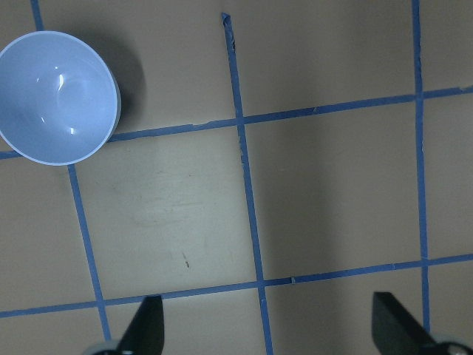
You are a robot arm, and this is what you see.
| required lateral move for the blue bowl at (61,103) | Left |
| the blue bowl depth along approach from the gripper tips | 12 inches |
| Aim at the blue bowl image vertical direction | Up |
